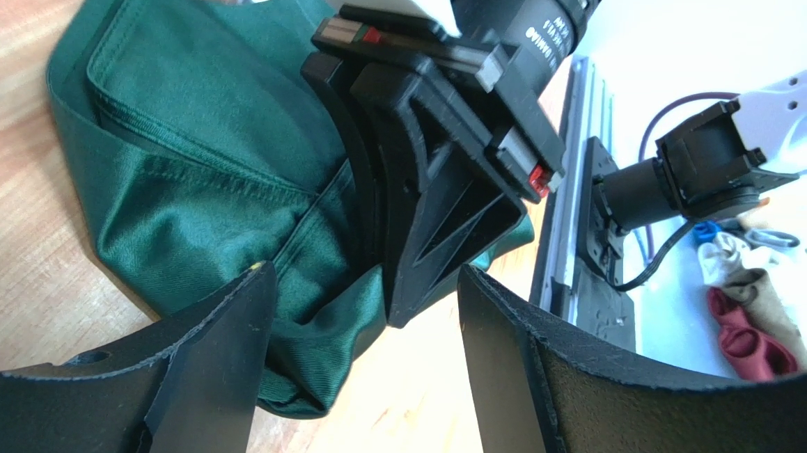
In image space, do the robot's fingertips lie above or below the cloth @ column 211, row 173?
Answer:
Below.
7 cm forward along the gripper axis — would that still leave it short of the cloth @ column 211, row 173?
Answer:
no
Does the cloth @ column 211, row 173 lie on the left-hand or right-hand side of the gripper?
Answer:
Left.
